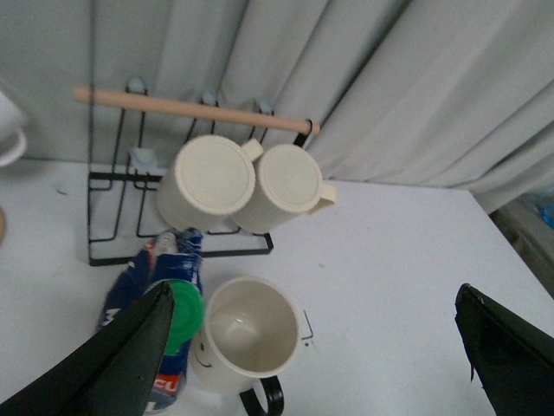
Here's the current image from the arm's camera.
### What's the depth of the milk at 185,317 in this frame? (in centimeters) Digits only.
17.5

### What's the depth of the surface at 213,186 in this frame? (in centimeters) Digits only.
29.5

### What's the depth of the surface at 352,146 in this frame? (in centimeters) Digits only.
52.6

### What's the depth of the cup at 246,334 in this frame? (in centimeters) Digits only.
38.4

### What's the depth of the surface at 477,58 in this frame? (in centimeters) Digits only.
43.8

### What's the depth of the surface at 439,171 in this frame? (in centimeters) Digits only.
66.9

